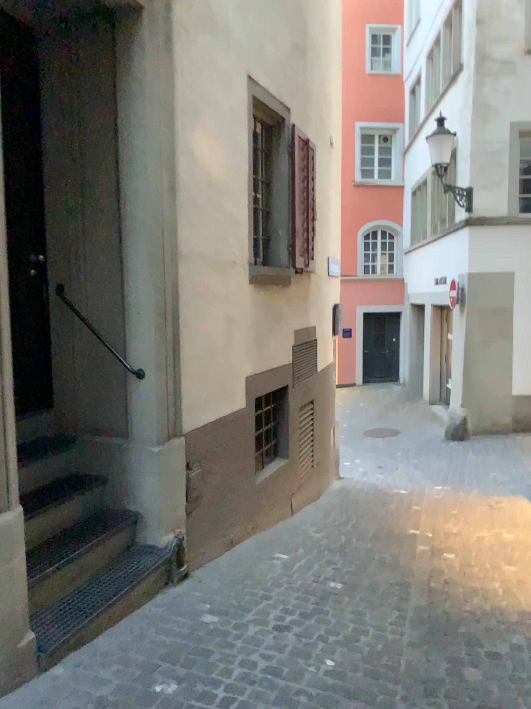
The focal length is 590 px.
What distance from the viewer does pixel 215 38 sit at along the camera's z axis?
3.86 meters

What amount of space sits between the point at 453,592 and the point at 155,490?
6.27 feet

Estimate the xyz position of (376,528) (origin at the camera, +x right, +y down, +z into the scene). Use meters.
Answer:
(0.91, 1.48, 4.76)

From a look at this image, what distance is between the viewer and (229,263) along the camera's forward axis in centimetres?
414

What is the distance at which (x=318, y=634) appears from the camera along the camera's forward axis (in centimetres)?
289

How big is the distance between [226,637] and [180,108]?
283 cm

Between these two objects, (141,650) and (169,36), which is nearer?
(141,650)

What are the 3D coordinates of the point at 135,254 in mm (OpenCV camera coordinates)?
(-709, -505, 3227)

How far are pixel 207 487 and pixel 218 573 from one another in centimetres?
55

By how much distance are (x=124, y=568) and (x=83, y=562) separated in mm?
254

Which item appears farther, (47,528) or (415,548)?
(415,548)

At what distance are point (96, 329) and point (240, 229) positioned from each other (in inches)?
56.5

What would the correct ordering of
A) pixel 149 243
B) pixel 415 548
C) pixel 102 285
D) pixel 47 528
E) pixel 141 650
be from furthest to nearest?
pixel 415 548
pixel 102 285
pixel 149 243
pixel 47 528
pixel 141 650

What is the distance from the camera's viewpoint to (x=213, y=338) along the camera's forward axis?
12.8 ft

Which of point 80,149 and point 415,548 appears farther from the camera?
point 415,548

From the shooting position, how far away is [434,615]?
10.6 feet

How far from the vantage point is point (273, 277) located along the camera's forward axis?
16.1 feet

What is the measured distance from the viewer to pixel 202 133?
371 centimetres

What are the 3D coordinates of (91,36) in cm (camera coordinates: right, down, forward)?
(-97, -174, 328)

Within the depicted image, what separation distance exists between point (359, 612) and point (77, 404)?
1.99 m

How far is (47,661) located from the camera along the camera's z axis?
240 centimetres

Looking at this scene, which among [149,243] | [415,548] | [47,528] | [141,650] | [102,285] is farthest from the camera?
[415,548]

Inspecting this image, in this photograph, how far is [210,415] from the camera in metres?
3.90
